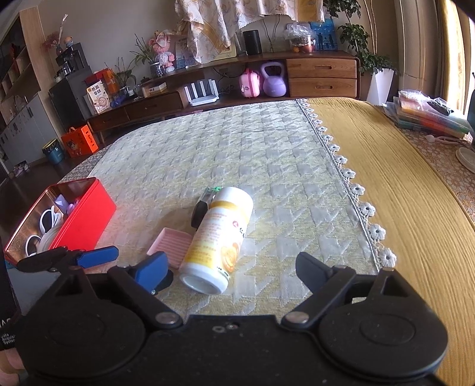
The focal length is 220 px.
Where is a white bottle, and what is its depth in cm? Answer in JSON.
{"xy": [210, 259], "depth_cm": 17.6}
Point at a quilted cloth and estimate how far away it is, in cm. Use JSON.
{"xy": [272, 150], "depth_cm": 35.4}
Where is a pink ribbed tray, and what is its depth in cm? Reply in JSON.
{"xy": [172, 241], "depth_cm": 25.2}
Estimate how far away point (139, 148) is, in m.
0.479
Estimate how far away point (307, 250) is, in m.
0.211
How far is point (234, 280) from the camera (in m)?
0.203
